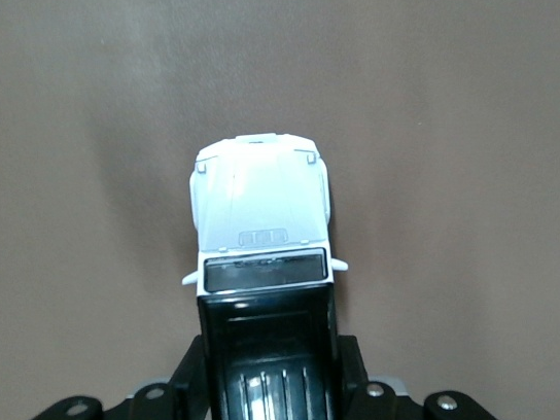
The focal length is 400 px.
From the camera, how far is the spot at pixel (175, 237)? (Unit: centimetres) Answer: 17.4 centimetres
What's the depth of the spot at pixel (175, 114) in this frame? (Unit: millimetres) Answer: 170 millimetres
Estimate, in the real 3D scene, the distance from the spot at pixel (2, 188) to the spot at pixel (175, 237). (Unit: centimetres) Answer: 7.3 centimetres
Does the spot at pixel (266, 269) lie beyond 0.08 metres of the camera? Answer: yes
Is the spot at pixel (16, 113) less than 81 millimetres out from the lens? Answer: no
